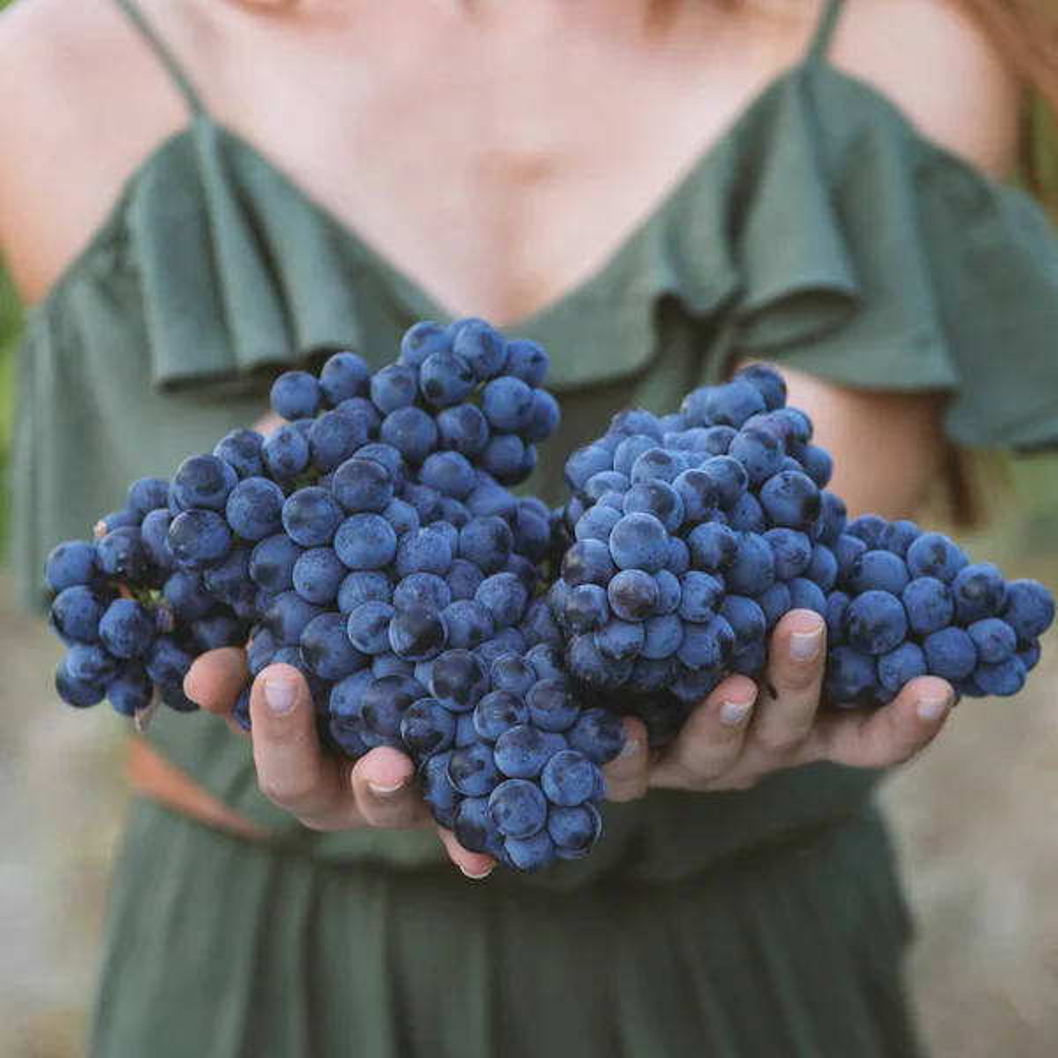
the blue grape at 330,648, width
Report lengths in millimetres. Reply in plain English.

The true width of the blue grape at 330,648 is 21 millimeters.

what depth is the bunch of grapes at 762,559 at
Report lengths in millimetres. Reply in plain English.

From the viewpoint of this photo, the bunch of grapes at 762,559 is 598 millimeters away.

